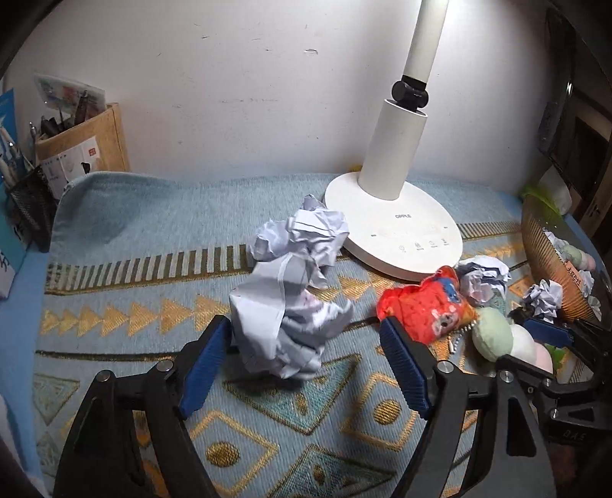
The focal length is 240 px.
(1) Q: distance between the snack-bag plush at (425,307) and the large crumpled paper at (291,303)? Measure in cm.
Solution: I'd say 9.6 cm.
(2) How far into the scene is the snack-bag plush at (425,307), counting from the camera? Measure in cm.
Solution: The camera is 13.9 cm from the snack-bag plush at (425,307).
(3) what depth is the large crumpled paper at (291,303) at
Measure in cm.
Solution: About 10.0 cm from the camera.
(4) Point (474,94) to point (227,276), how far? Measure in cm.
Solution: Around 40.5 cm.
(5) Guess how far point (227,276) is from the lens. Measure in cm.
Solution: That's 16.6 cm.
